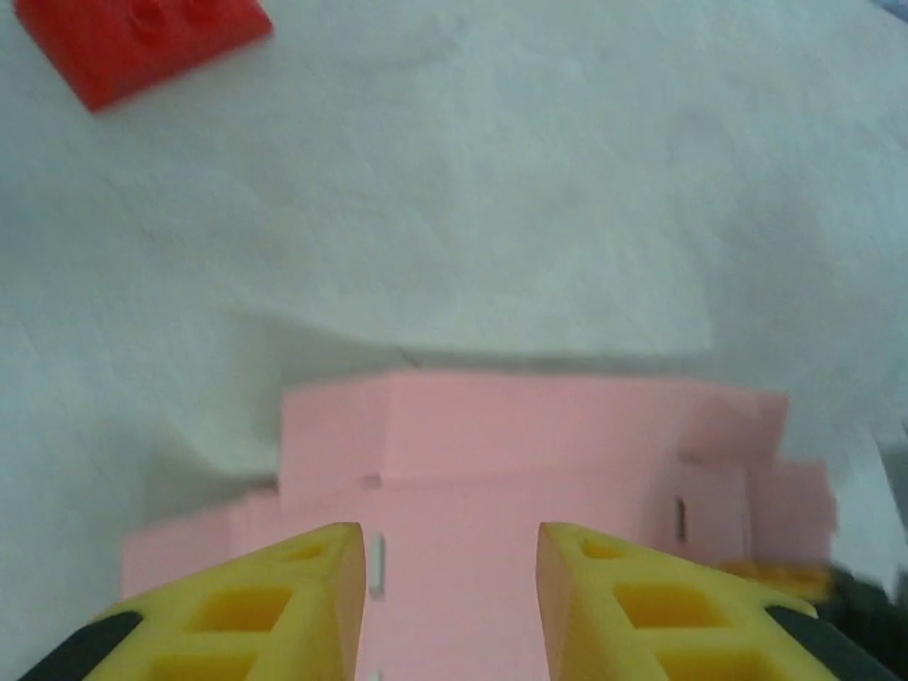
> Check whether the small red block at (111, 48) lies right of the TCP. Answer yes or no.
no
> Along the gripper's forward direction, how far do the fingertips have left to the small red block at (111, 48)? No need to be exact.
10 cm
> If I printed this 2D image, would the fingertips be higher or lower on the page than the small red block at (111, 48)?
lower
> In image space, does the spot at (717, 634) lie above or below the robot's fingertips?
below
